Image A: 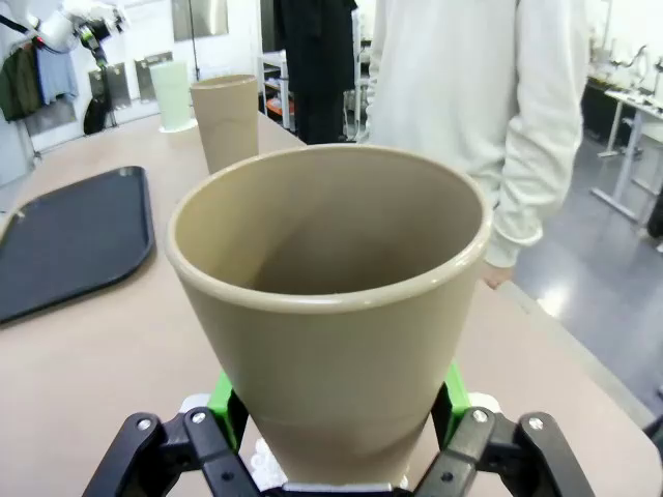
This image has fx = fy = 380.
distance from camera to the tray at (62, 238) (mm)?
424
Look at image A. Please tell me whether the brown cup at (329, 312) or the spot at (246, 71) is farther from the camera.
spot at (246, 71)
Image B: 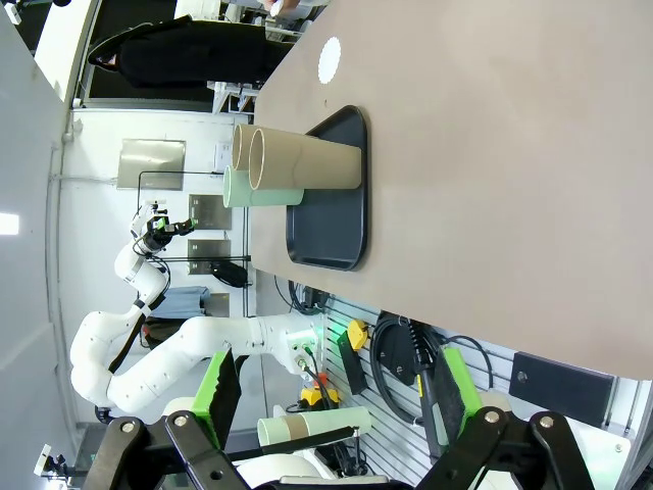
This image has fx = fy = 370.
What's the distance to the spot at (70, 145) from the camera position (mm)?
3535
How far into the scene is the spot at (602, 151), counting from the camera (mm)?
219
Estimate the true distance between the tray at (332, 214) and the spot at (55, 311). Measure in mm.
4137
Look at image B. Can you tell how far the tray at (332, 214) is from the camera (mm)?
640
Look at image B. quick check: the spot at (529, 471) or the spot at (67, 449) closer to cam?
spot at (529, 471)
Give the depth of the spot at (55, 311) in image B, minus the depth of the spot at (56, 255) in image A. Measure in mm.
2938
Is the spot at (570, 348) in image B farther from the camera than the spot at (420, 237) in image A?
yes
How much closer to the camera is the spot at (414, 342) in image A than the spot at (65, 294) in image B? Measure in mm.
3455
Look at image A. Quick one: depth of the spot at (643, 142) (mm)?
3723
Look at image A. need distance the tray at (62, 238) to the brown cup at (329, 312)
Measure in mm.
521
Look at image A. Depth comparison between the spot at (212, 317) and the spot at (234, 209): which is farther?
spot at (234, 209)
